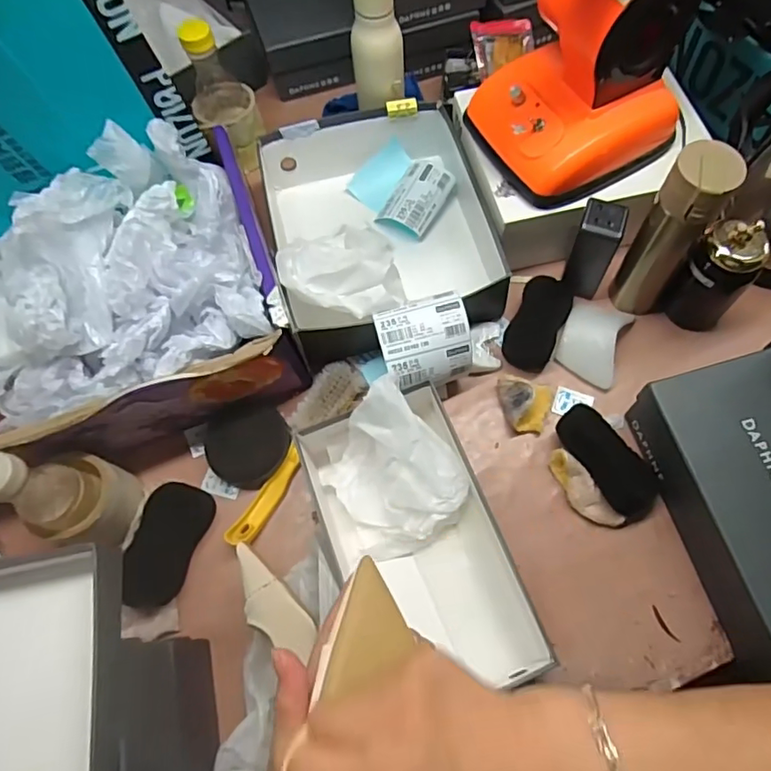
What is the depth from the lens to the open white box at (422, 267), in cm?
73.6
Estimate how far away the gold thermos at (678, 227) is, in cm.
61.8
